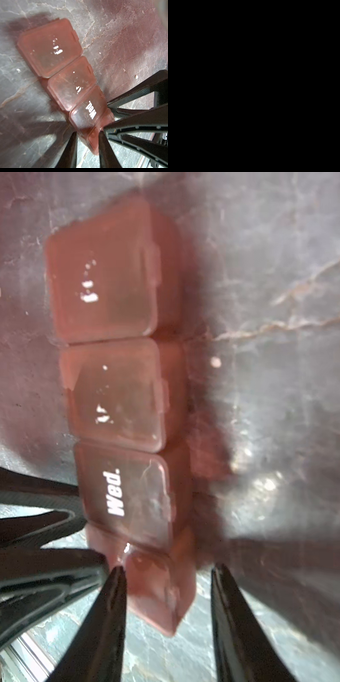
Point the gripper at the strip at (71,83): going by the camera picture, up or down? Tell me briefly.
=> Shift up.
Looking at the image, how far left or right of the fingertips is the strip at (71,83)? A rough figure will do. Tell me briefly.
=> It comes to 1 centimetre left.
